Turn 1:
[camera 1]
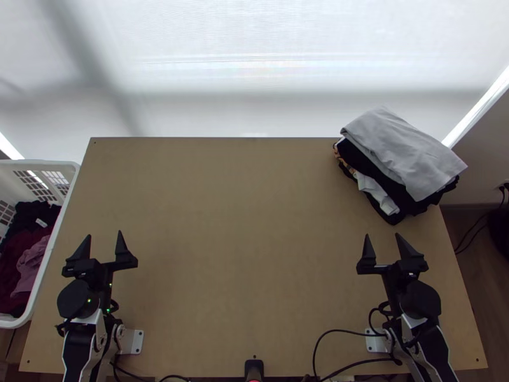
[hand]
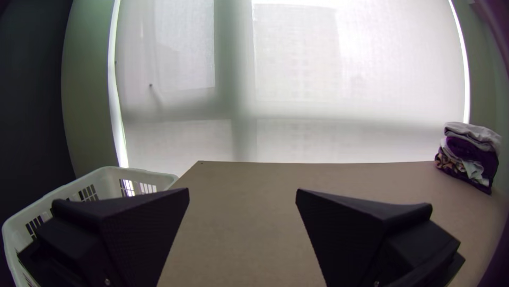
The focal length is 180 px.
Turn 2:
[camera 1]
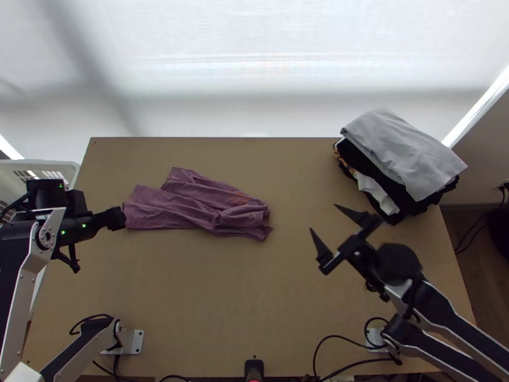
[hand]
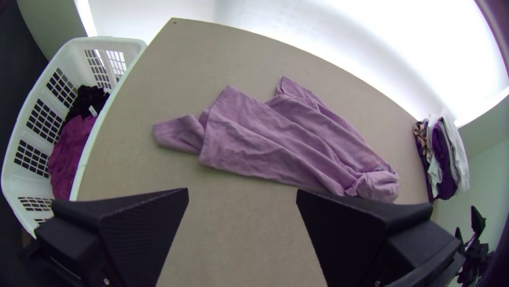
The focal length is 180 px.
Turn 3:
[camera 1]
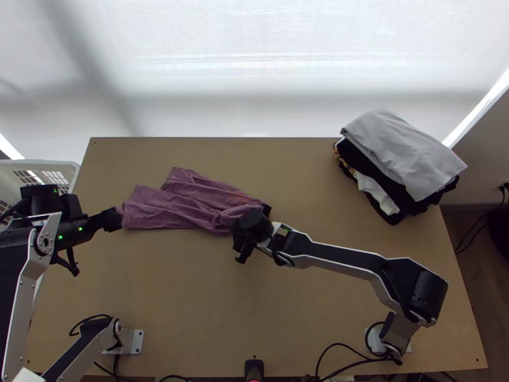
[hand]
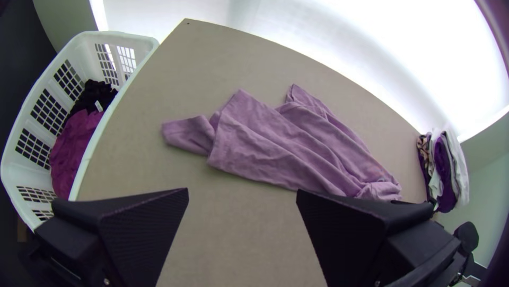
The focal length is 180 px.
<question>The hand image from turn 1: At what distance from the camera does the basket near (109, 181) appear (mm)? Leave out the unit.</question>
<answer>574</answer>
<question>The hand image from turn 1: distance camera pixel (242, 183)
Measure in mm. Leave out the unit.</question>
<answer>442</answer>
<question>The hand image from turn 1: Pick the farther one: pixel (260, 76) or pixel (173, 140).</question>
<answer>pixel (173, 140)</answer>
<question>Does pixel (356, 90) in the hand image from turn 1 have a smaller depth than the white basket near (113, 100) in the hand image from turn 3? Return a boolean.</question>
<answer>false</answer>
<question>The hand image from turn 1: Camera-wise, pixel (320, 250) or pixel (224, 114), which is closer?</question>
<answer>pixel (320, 250)</answer>
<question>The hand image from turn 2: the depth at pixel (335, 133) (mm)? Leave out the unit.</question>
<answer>336</answer>
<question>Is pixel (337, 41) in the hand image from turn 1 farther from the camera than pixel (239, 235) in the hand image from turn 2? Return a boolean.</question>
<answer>true</answer>
